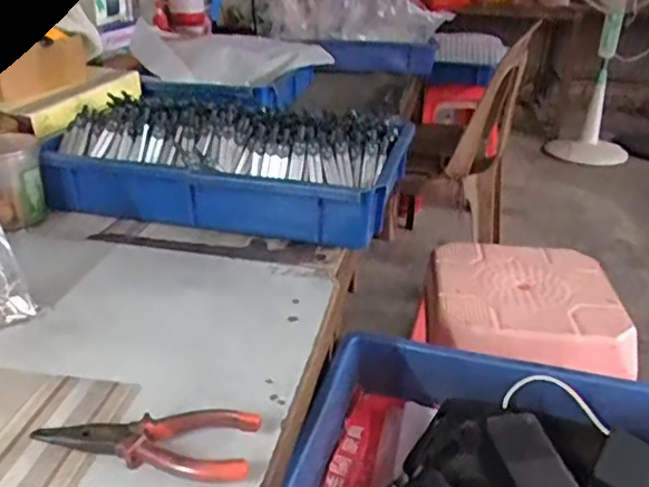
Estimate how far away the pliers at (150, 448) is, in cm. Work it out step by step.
Edge pixels: (33, 431), (256, 431)
Real size parallel to the image plane ≈ 14.8 cm
Size in pixels = 256 - 33 = 223 px
Focal length ≈ 630 px
Depth = focal length × real size / size in pixels = 630 × 14.8 / 223 = 41.8 cm
